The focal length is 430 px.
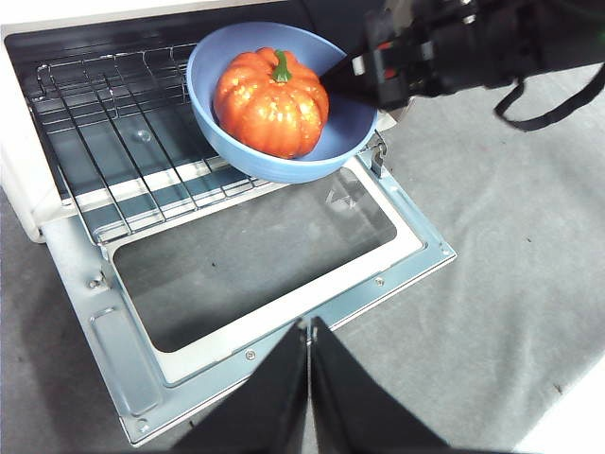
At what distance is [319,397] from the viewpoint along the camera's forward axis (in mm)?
89

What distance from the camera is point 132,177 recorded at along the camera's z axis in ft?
1.142

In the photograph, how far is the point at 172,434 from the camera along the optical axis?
0.293 meters

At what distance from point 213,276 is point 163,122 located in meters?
0.152

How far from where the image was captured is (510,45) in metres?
0.257

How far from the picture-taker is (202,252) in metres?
0.370

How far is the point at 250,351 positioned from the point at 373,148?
0.862ft

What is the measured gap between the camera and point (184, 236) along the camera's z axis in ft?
1.225

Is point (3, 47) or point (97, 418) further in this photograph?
point (97, 418)

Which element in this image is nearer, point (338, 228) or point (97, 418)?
point (97, 418)

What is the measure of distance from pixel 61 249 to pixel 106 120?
0.136 meters

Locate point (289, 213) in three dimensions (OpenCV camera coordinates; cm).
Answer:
(-1.9, -1.4, 41.7)

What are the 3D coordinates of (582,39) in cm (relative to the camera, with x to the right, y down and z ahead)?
(14.8, -10.2, 23.3)

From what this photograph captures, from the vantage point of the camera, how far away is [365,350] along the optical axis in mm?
362

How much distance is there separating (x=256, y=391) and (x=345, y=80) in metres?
0.285

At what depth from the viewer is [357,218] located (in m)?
0.436

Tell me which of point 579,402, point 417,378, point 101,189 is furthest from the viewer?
point 579,402

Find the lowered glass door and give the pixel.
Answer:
(255, 261)
